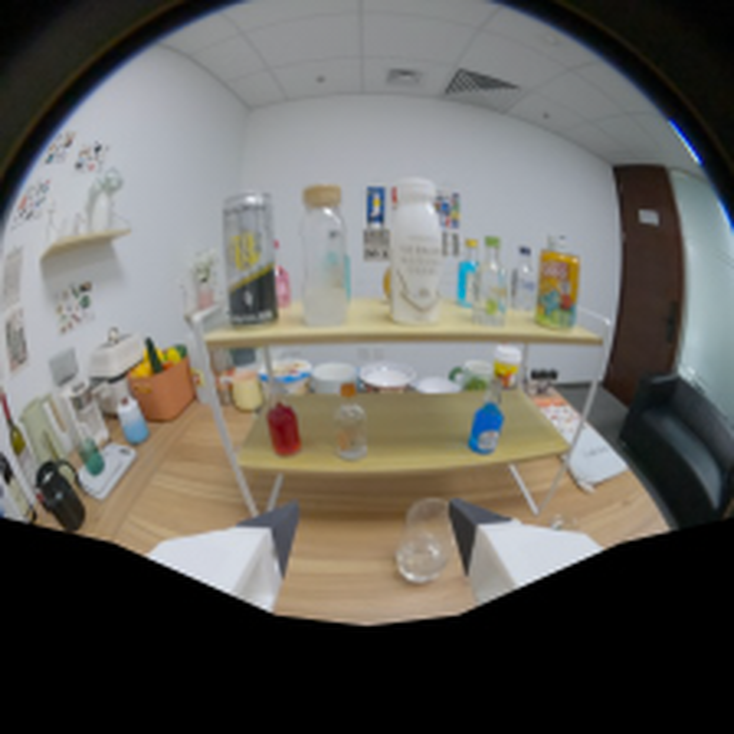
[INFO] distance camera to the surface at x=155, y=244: 93 cm
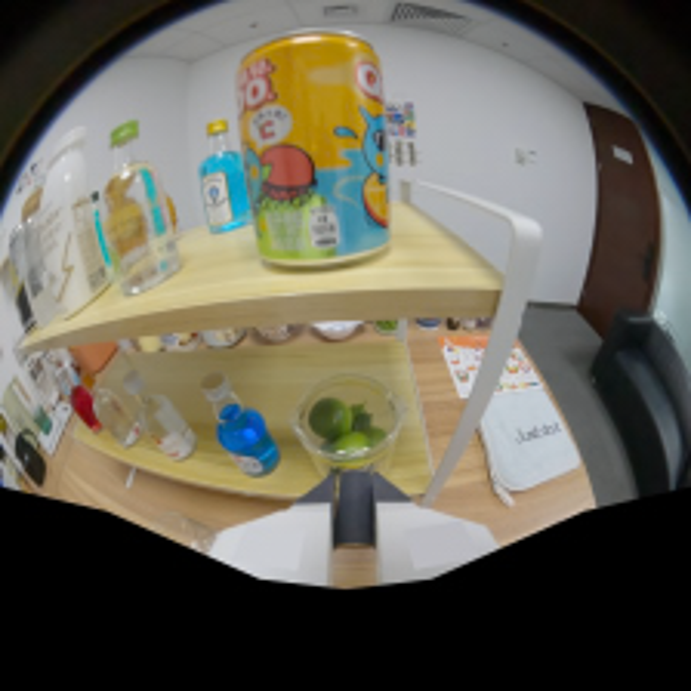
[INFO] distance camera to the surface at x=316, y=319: 9 cm
